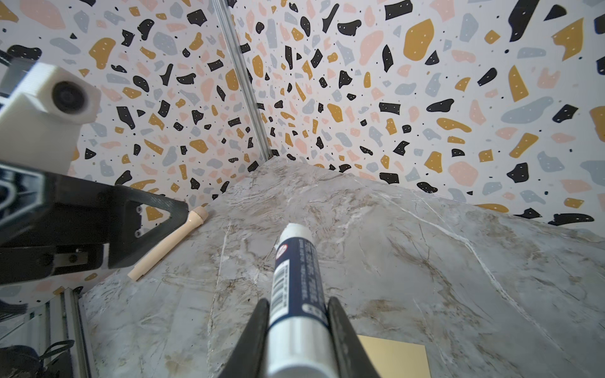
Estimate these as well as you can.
Seen from the camera, the glue stick at (297,259) lies at a depth of 11.0 centimetres.
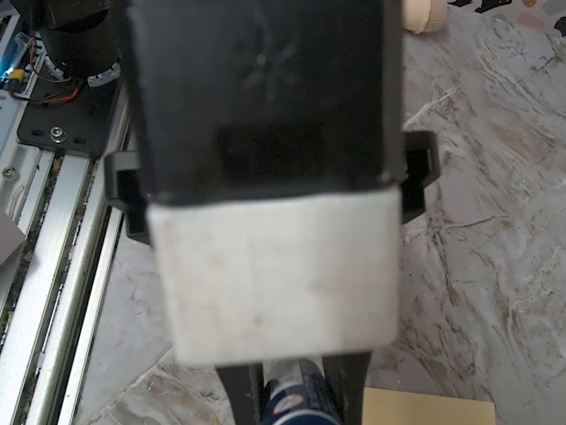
Seen from the camera, point (62,102) lies at a depth of 42.0 centimetres.
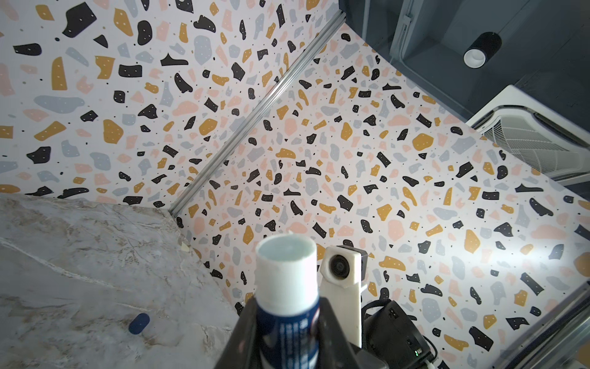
Seen from the camera, the glue stick at (287,287) lies at a depth of 7.1 centimetres.
